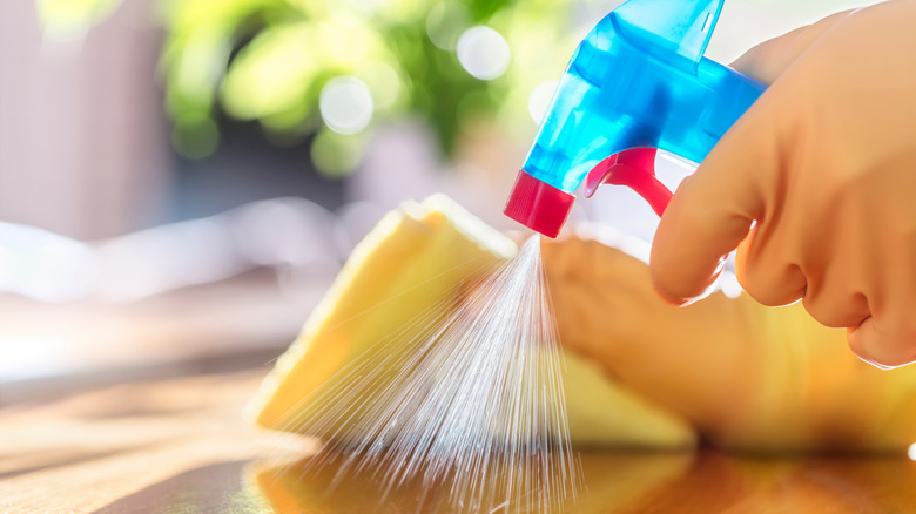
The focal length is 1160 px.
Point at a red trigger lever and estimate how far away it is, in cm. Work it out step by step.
Position in the image: (631, 176)
Opposite edges: (592, 168), (672, 194)
Size in the image = sqrt((672 - 592)^2 + (194 - 168)^2) = 84 px
True size: about 2.8 cm
Depth = focal length * true size / size in the image = 1160 * 2.8 / 84 = 38.7 cm
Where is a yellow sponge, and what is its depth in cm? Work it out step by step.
Position in the image: (409, 290)
Opposite edges: (324, 301), (691, 431)
Size in the image = sqrt((691 - 324)^2 + (431 - 301)^2) = 389 px
True size: about 14.4 cm
Depth = focal length * true size / size in the image = 1160 * 14.4 / 389 = 42.9 cm
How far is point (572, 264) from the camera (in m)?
0.455
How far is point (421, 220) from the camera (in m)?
0.434
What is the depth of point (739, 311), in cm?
43.7
